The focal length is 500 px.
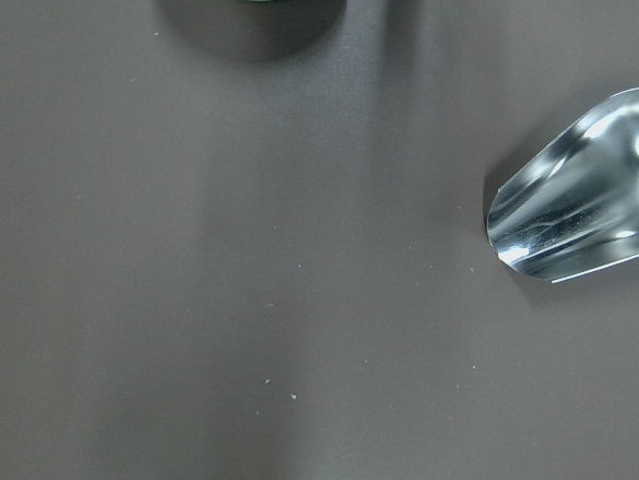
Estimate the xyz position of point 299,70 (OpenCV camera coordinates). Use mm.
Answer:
(-14, -118, 350)

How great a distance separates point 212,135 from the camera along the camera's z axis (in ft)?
1.127

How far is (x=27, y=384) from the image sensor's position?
321mm

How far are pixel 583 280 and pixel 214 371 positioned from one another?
0.252 meters

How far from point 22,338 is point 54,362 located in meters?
0.026

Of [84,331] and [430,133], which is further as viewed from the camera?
[430,133]

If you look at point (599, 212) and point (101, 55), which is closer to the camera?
point (599, 212)

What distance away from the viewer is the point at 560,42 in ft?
1.175

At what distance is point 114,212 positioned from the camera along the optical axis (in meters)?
0.335

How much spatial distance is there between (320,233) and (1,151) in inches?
8.66

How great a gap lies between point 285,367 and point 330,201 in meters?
0.113

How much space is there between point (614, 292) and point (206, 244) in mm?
275

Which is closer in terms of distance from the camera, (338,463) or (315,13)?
(338,463)

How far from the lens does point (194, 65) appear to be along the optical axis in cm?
34.9

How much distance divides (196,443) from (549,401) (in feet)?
0.751

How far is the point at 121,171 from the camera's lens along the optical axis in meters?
0.339

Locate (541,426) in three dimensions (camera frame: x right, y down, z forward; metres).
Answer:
(0.144, 0.121, 0.327)

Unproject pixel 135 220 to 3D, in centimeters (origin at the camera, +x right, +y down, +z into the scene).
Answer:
(-12.1, -1.3, 33.5)

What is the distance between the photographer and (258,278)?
0.333 metres

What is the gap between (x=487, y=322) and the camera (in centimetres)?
33.4

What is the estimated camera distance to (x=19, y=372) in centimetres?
32.1
